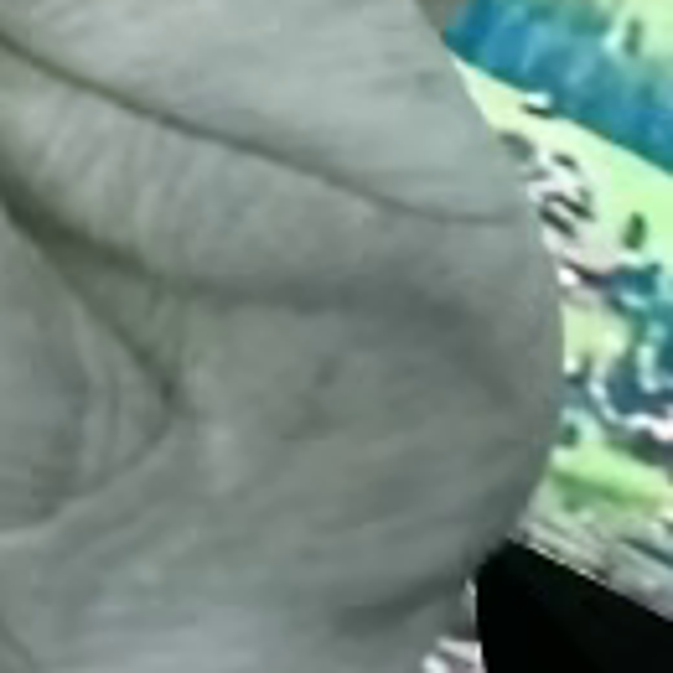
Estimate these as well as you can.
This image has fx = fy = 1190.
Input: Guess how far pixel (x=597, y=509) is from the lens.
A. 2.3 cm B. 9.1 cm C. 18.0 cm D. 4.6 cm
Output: C. 18.0 cm
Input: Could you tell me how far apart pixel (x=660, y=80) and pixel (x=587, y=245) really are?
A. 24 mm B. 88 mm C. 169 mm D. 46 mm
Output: A. 24 mm
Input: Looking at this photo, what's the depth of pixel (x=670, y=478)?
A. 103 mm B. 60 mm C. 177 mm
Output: C. 177 mm
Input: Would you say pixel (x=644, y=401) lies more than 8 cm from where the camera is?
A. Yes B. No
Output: A. Yes
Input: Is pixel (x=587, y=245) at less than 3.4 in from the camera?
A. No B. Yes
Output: A. No
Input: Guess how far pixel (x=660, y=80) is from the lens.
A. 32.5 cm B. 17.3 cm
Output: B. 17.3 cm
